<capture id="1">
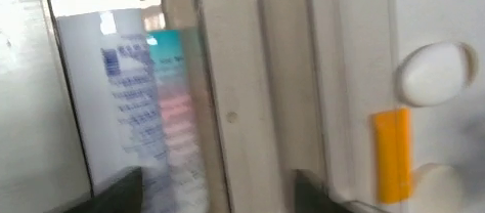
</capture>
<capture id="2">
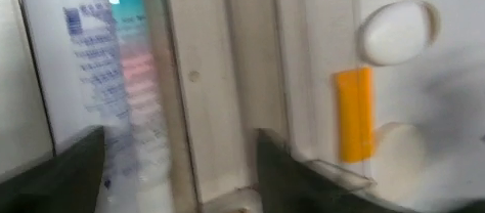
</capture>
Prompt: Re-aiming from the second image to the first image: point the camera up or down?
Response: Up

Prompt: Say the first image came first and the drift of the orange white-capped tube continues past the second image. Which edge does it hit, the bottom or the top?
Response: The top

